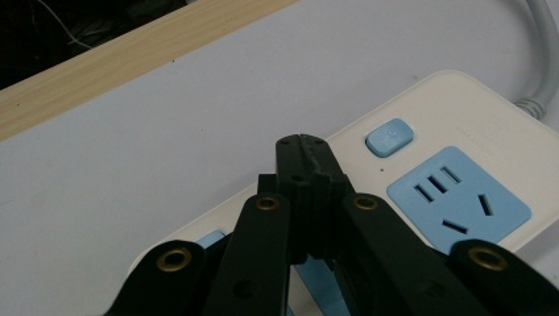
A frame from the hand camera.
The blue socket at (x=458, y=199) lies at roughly 10.0 cm from the camera.
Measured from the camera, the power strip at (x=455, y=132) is 11.3 cm away.
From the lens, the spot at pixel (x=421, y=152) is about 11.1 cm away.
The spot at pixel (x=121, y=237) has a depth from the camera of 14.7 cm.
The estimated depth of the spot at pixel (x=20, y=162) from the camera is 18.4 cm.
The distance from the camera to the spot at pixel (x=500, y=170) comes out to 10.3 cm.
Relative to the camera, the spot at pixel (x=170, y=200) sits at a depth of 15.3 cm.
